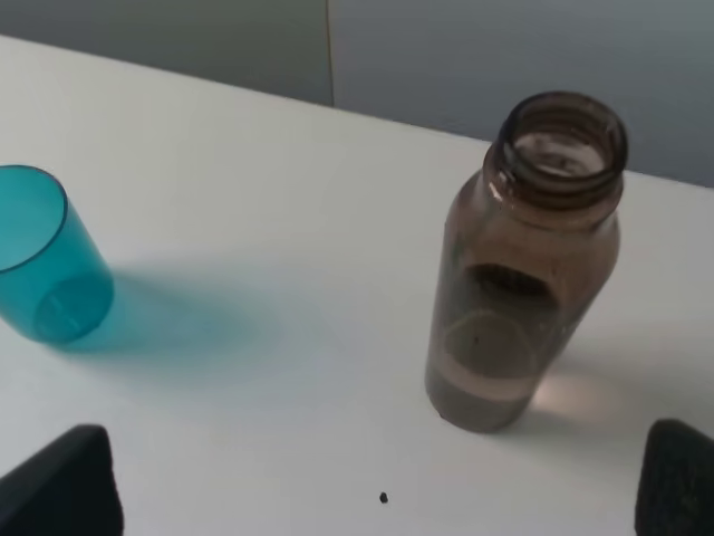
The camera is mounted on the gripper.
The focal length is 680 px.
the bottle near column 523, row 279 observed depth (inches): 9.8
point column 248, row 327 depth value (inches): 16.4
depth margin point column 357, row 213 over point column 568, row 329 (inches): 7.3
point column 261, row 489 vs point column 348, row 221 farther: point column 348, row 221
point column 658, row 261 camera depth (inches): 17.4
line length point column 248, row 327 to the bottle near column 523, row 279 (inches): 8.4
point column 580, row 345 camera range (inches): 16.2
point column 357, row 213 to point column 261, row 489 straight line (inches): 7.5
